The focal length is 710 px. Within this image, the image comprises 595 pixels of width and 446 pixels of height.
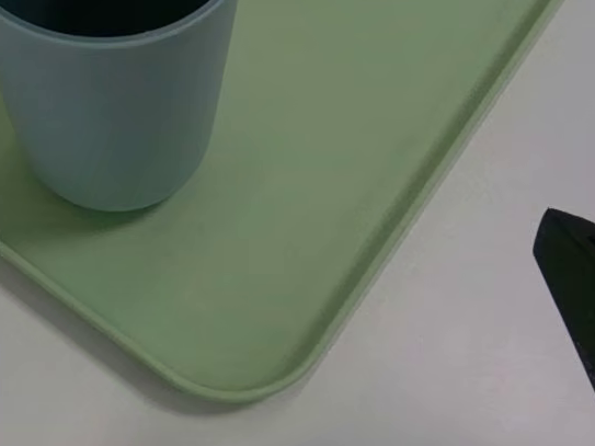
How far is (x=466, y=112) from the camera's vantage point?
29.2 centimetres

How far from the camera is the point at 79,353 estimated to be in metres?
0.23

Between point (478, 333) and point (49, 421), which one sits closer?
point (49, 421)

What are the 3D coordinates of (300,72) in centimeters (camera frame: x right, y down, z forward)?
(0.0, -6.0, 28.7)

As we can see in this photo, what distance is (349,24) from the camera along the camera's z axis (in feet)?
0.99

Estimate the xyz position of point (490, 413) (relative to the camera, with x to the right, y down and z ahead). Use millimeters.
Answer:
(65, 65, 247)

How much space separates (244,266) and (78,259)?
0.191 feet

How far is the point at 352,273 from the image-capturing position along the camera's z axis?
0.835ft

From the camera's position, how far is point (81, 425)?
0.22 m

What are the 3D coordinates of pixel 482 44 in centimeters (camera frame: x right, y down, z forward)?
(7.6, -7.4, 31.0)

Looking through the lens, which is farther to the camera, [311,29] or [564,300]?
[311,29]

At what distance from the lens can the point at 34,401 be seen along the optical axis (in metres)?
0.22

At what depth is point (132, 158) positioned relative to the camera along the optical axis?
0.684 ft

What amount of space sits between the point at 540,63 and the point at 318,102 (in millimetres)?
101

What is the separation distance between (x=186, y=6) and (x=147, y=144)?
4.8cm

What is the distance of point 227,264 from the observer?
0.813 feet

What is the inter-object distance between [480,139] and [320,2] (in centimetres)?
8.7

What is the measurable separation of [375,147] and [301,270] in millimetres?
60

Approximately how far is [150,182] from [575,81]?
0.19m

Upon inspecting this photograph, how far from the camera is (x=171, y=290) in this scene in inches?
9.44

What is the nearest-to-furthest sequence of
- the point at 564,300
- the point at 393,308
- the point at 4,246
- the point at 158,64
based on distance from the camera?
the point at 564,300 → the point at 158,64 → the point at 4,246 → the point at 393,308

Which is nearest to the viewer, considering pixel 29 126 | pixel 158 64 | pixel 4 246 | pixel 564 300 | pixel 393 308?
pixel 564 300

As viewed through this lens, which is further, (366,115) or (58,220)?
(366,115)
